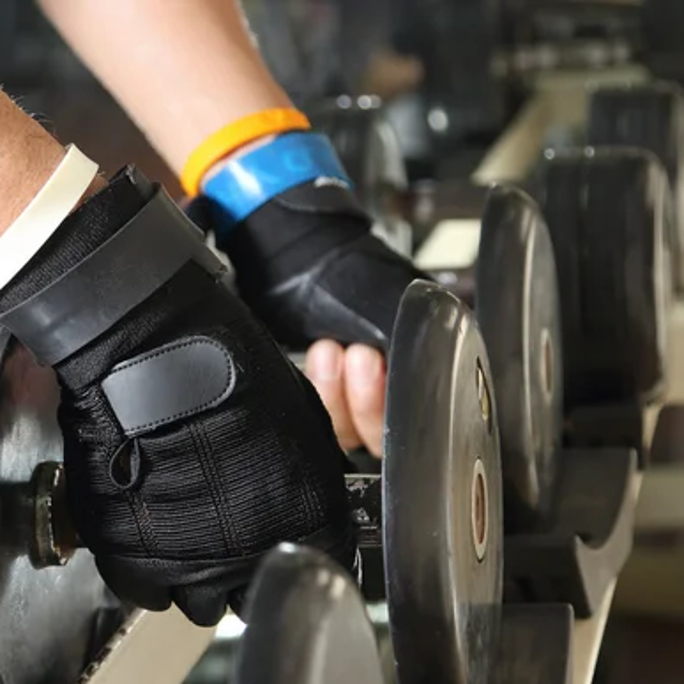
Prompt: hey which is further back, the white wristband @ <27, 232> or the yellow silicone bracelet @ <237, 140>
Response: the yellow silicone bracelet

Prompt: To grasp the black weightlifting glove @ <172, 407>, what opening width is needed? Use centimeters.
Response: ~9.4 cm

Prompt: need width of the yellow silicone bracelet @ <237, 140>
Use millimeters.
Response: ~12 mm

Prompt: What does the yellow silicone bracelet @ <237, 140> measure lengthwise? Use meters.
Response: ~0.063 m

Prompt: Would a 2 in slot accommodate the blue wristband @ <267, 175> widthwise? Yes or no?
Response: yes

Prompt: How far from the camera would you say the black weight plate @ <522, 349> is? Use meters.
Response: ~1.020 m

